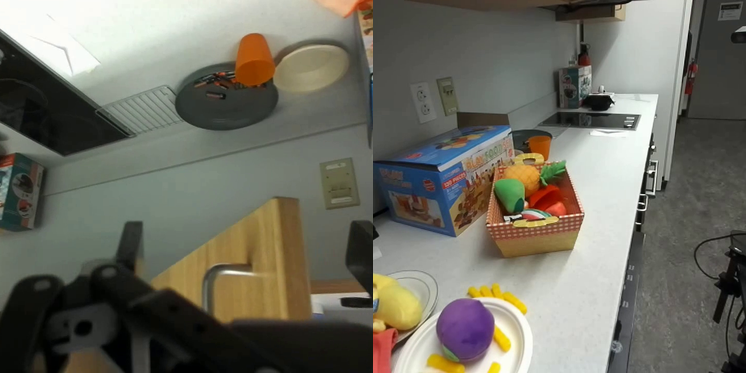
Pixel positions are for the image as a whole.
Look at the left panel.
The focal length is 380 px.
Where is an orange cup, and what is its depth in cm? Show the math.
Pixel: (255, 59)
Edge pixels: (253, 86), (258, 33)
Size in the image = √((258 − 253)² + (86 − 33)²) = 53 px
Real size ≈ 10.4 cm
Distance from the camera = focal length × real size / size in the image = 380 × 10.4 / 53 = 74.6 cm
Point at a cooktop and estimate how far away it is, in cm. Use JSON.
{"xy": [25, 98], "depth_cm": 99.7}
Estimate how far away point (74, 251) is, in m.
1.226
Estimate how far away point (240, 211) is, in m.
0.985
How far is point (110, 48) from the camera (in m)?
0.821
